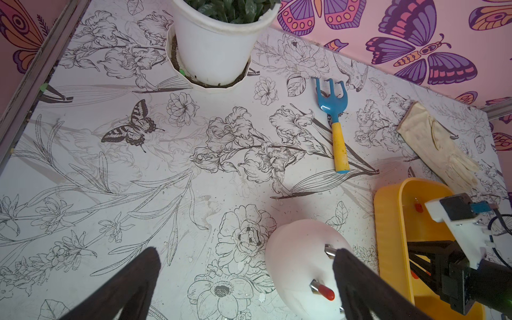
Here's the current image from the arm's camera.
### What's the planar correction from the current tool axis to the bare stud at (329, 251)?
It's 97 millimeters to the right and 101 millimeters down.

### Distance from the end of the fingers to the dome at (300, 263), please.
Something like 152 millimeters.

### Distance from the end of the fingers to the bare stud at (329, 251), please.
Something like 161 millimeters.

